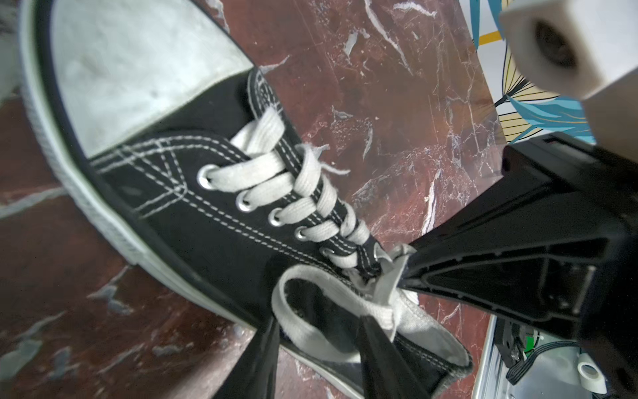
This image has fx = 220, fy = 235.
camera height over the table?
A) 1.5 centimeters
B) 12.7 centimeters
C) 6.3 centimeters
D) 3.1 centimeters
B
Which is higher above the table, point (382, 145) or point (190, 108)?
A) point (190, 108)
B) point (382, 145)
A
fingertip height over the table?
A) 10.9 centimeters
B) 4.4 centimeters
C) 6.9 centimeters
B
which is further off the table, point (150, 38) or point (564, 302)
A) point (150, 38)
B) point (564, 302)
B
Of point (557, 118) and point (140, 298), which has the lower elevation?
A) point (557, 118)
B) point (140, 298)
B
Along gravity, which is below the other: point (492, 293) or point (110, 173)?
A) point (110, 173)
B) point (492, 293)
A
